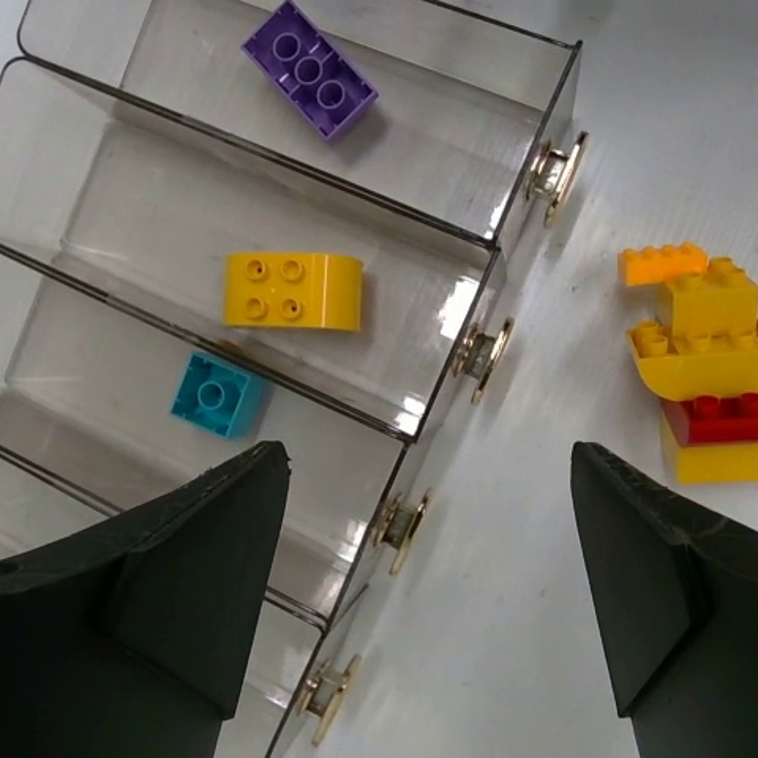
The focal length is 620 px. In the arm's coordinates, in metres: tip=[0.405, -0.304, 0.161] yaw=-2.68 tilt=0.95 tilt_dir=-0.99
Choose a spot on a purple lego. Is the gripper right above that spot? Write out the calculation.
Purple lego: pixel (288, 48)
Where the gripper would land: (487, 436)
Offset right in the picture ~ -0.087 m
Offset up in the picture ~ 0.180 m
Picture right, in the arm's axes = (cos(yaw), sin(yaw)) = (cos(-2.68), sin(-2.68)) = (-0.895, -0.445)
Picture up, in the arm's axes = (-sin(yaw), cos(yaw)) = (0.445, -0.895)
Move = offset right * picture right + offset up * picture up = -0.087 * (-0.895, -0.445) + 0.180 * (0.445, -0.895) = (0.158, -0.122) m
Goal = tip + move = (0.405, -0.304) + (0.158, -0.122) = (0.563, -0.426) m
Distance to move = sqrt(0.158**2 + (-0.122)**2) = 0.200 m
Lined up (within 0.02 m)? 0.200 >= 0.02, so no
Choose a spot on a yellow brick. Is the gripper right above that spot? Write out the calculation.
Yellow brick: pixel (291, 291)
Where the gripper would land: (487, 436)
Offset right in the picture ~ -0.077 m
Offset up in the picture ~ 0.063 m
Picture right, in the arm's axes = (cos(yaw), sin(yaw)) = (cos(-2.68), sin(-2.68)) = (-0.895, -0.445)
Picture up, in the arm's axes = (-sin(yaw), cos(yaw)) = (0.445, -0.895)
Move = offset right * picture right + offset up * picture up = -0.077 * (-0.895, -0.445) + 0.063 * (0.445, -0.895) = (0.097, -0.022) m
Goal = tip + move = (0.405, -0.304) + (0.097, -0.022) = (0.502, -0.326) m
Distance to move = sqrt(0.097**2 + (-0.022)**2) = 0.099 m
Lined up (within 0.02 m)? 0.099 >= 0.02, so no
